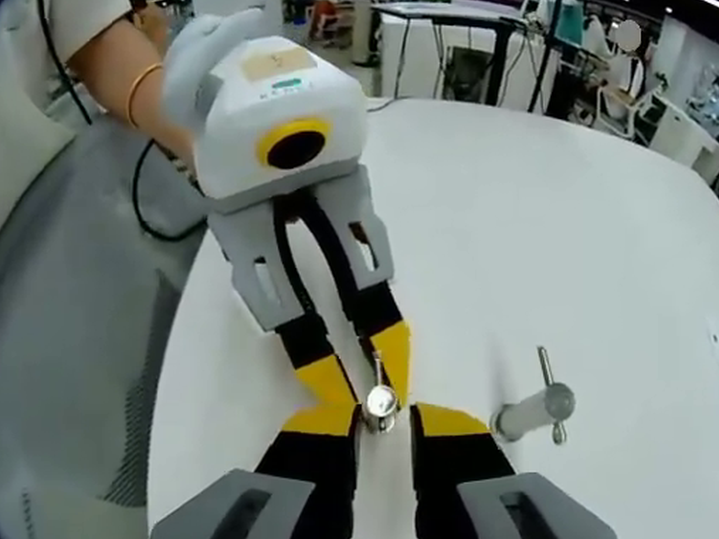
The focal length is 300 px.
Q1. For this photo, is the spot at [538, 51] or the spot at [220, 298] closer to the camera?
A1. The spot at [220, 298], by the look of it.

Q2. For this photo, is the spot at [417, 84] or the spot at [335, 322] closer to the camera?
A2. The spot at [335, 322], by the look of it.

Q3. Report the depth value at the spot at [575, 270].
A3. 229mm.

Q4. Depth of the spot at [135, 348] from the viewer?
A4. The camera is 213mm from the spot at [135, 348].

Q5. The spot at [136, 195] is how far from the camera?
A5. 219mm or so.

